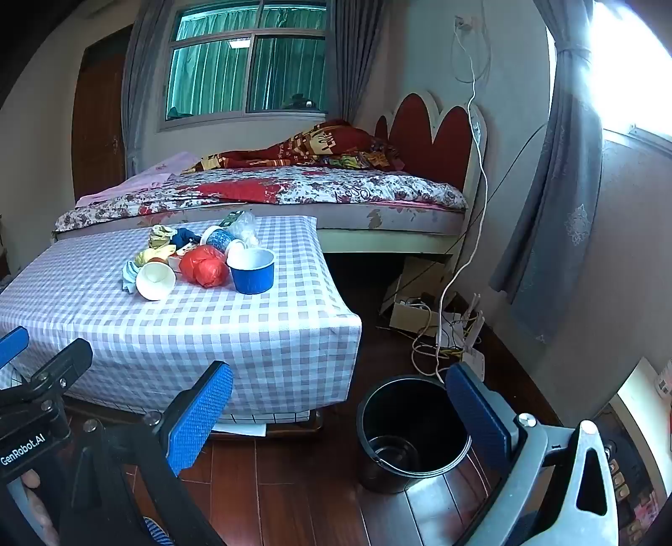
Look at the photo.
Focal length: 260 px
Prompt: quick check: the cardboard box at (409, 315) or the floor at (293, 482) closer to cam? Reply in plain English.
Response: The floor is closest.

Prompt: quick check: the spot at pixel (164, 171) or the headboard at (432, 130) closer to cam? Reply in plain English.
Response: The headboard at (432, 130) is closest.

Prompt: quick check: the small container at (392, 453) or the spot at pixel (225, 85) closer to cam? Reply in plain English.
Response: The small container at (392, 453) is closest.

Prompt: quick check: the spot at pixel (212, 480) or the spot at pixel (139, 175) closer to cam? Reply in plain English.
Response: The spot at pixel (212, 480) is closest.

